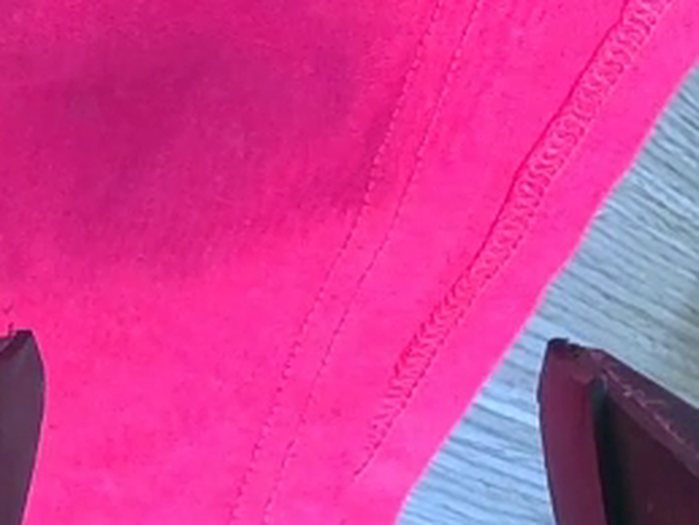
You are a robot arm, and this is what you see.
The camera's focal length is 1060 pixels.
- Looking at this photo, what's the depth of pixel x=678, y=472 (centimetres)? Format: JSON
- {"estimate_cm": 10.3}
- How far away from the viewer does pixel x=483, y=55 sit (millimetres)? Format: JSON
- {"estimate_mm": 185}
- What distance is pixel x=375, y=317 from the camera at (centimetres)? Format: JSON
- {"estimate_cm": 19.7}
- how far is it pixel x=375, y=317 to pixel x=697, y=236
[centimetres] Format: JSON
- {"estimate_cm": 7.6}
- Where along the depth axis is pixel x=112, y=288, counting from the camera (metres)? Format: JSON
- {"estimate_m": 0.173}
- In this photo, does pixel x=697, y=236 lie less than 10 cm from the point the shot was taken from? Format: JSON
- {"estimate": false}
